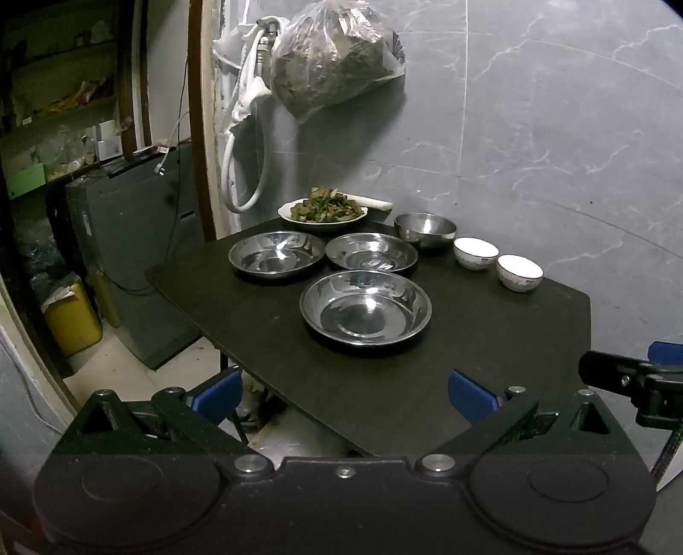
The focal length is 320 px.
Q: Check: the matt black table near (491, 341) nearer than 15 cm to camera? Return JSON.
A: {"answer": false}
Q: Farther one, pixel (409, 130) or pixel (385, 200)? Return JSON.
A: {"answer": "pixel (385, 200)"}
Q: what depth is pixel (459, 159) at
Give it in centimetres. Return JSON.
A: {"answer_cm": 55.8}
